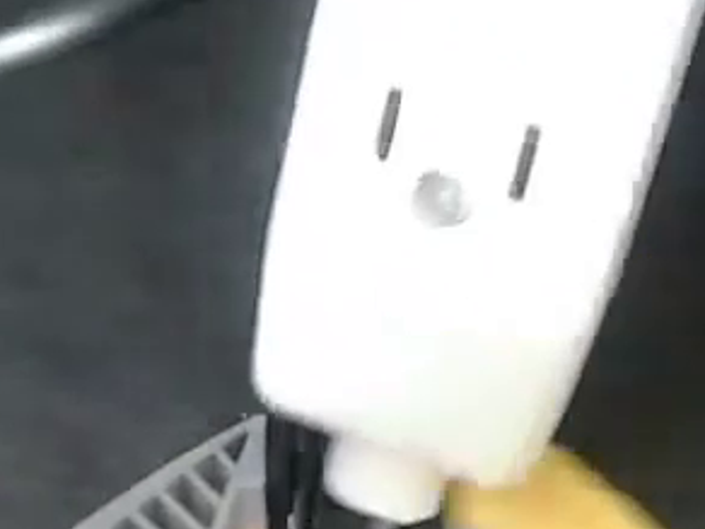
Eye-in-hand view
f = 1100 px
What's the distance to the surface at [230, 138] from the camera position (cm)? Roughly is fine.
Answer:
Roughly 11 cm.
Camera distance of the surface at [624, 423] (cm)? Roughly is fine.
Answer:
Its depth is about 11 cm.
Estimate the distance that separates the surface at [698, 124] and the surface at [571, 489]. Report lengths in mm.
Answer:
Around 35 mm.
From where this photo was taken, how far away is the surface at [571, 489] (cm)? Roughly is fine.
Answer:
Roughly 10 cm from the viewpoint.
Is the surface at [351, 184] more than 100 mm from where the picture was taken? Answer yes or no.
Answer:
No
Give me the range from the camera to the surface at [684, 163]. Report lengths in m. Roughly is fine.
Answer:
The depth is 0.10 m.
